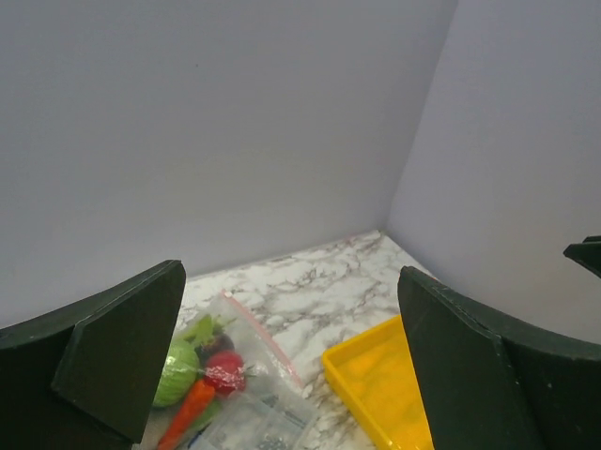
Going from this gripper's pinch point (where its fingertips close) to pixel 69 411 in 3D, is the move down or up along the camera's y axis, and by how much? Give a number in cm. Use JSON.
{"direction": "down", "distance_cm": 2.1}

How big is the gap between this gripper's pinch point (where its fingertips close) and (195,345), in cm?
52.6

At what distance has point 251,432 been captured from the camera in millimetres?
621

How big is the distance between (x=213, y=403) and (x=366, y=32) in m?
0.784

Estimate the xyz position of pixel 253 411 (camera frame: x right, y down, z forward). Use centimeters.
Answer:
(-8.8, 32.2, 64.7)

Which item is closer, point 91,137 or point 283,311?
point 91,137

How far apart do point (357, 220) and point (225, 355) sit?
0.648 meters

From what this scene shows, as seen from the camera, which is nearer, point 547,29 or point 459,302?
point 459,302

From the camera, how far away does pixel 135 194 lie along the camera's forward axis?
2.356 feet

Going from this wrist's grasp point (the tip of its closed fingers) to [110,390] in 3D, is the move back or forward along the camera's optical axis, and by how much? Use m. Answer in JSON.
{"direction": "back", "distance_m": 0.054}

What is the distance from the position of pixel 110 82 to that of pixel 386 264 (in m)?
0.808

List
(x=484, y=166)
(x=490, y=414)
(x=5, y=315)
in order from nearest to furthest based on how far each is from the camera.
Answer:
1. (x=490, y=414)
2. (x=5, y=315)
3. (x=484, y=166)

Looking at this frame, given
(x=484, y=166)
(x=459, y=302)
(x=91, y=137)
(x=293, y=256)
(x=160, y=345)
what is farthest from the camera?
(x=293, y=256)

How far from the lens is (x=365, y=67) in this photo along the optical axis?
83.6 centimetres

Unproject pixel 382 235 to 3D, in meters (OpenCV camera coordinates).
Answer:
(0.258, 0.020, 1.192)

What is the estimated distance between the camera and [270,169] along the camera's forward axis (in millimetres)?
856

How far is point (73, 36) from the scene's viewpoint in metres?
0.534

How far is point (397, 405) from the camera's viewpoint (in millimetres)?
704

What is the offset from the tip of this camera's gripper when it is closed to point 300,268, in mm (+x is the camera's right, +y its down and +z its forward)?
(-2, 87, 849)

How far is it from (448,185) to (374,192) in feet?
0.697

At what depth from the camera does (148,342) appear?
0.385 feet

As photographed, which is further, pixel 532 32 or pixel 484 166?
pixel 484 166

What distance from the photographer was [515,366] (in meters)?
0.067

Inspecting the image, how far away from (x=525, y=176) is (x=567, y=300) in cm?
28.8

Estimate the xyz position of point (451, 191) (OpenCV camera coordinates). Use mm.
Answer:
(404, -103, 1000)

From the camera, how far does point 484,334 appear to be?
81 mm

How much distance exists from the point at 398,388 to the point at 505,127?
24.82 inches
